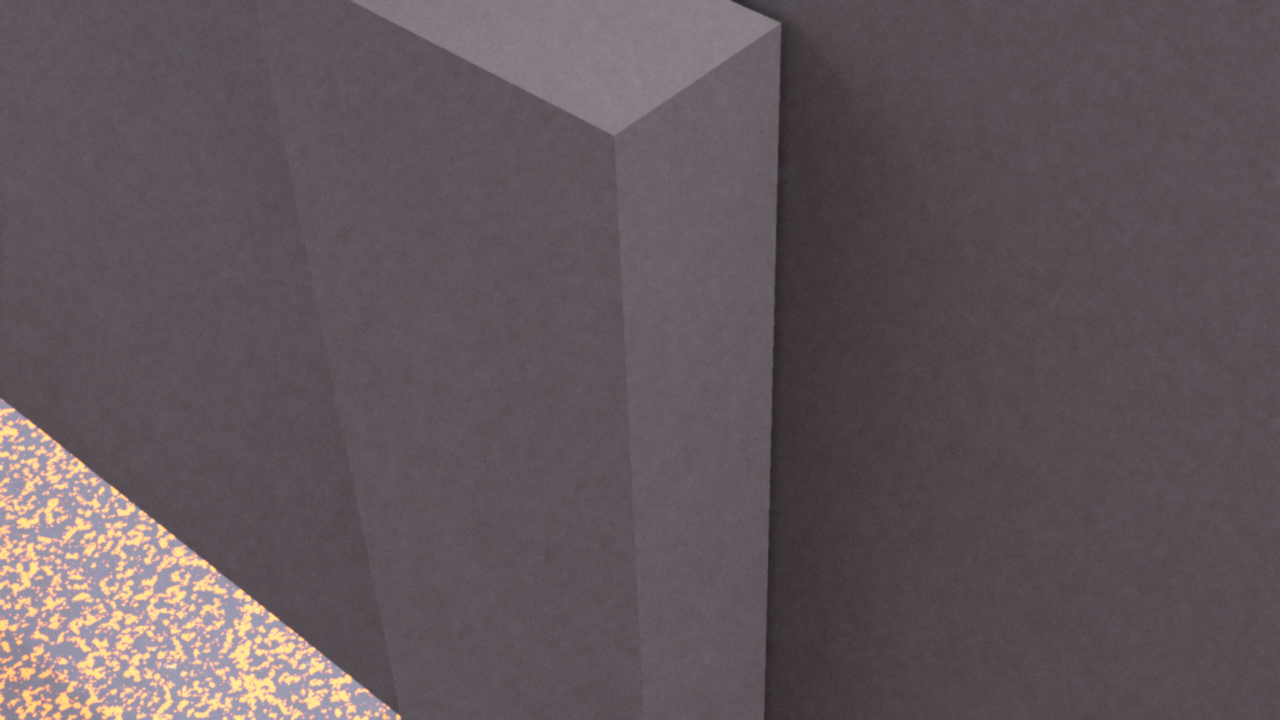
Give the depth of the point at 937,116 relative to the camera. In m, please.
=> approximately 0.179 m
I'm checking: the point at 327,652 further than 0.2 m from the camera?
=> yes
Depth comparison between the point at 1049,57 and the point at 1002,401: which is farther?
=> the point at 1002,401
